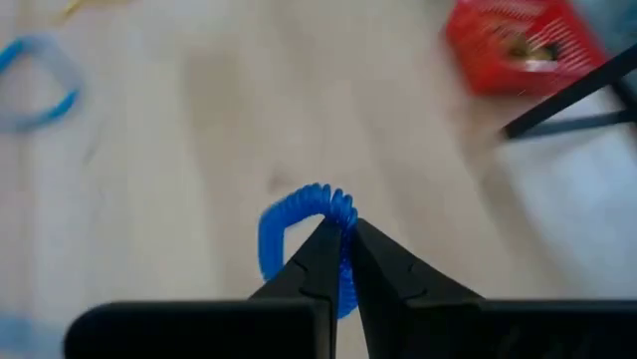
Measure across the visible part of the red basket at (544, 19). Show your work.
Actual size ≈ 15.6 cm
Opposite edges: (452, 47), (597, 47)
Size in the image = 597 - 452 = 145 px
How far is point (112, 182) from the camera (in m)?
0.208
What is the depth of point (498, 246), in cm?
27.3
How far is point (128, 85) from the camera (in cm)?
23.8
